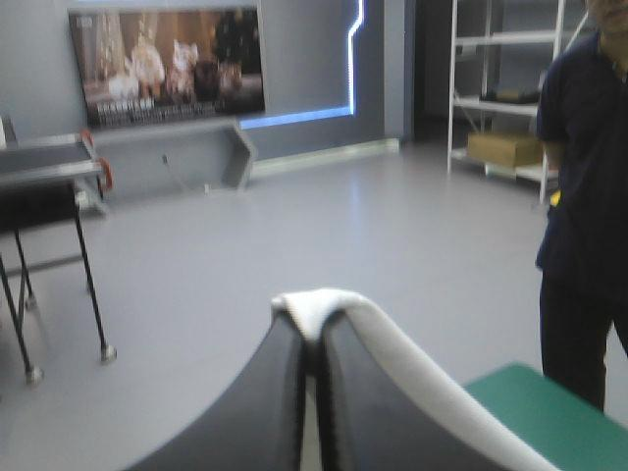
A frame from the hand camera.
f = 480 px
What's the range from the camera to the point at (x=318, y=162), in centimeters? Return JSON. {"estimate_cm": 605.6}
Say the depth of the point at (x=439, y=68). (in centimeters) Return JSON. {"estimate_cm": 629.1}
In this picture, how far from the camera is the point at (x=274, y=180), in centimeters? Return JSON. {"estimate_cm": 564.9}
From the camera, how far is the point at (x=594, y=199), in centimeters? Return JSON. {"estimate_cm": 104.0}
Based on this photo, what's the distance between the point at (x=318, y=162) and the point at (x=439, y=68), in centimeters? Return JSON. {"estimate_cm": 200.4}
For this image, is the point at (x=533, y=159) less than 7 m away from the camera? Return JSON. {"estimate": true}
